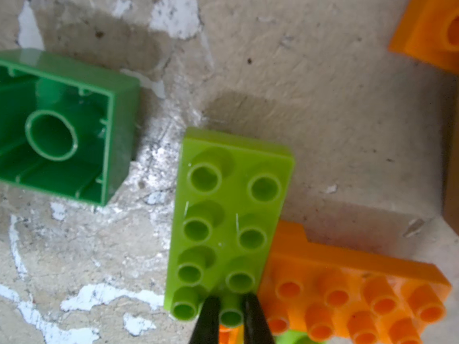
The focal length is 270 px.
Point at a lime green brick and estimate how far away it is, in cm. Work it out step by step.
Pixel: (234, 173)
Endpoints: (173, 221), (271, 240)
Span in pixels = √((271 - 173)² + (240 - 221)²) = 100 px
Physical span ≈ 3.0 cm
Depth = focal length × physical span / span in pixels = 270 × 3.0 / 100 = 8.1 cm
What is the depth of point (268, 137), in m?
0.091
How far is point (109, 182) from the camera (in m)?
0.074
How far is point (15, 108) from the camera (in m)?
0.073
